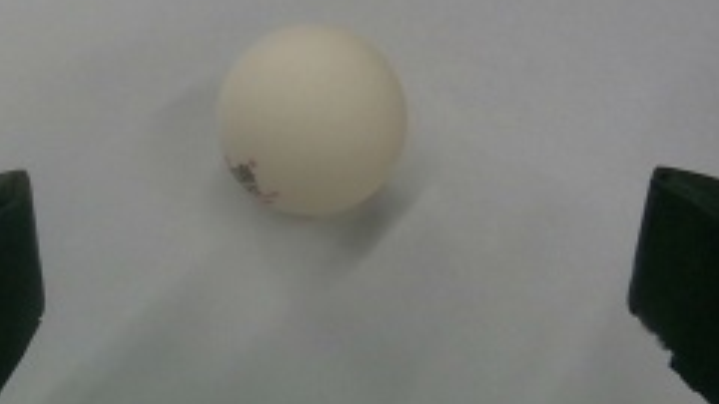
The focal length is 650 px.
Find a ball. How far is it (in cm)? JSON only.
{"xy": [313, 121], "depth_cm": 12.2}
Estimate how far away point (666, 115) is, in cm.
18.0
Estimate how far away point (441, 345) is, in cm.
13.2
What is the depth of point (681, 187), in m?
0.08
